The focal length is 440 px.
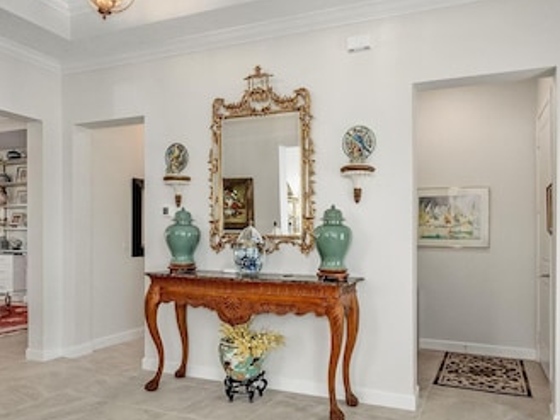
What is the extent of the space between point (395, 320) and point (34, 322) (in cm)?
366

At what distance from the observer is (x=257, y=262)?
3.44 m

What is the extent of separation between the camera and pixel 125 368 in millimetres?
4186

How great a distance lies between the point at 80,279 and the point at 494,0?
14.9 ft

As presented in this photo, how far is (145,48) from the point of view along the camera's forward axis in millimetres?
4185

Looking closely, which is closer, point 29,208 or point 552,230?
point 552,230

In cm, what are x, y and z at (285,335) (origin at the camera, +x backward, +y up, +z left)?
(-348, -102, -5)

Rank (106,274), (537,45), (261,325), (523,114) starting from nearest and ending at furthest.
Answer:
(537,45)
(261,325)
(523,114)
(106,274)

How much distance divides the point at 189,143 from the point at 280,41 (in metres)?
1.16

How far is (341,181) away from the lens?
11.0 ft

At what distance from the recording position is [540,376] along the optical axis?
11.8ft

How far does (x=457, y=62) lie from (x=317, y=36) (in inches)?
42.8

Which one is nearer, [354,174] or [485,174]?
[354,174]

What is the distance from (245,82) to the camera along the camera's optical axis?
12.3 feet

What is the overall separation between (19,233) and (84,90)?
18.2 ft

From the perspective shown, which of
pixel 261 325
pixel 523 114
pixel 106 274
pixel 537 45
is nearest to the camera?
pixel 537 45

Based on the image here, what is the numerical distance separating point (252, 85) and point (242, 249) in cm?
135

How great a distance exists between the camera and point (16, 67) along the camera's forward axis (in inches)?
172

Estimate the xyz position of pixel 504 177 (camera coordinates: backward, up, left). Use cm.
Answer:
(-439, 32, -234)

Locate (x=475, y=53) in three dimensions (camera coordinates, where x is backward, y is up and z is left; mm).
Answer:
(-2973, 1062, -1351)

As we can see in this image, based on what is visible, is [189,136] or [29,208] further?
[29,208]

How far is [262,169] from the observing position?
3639 millimetres

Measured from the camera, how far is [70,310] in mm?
4684
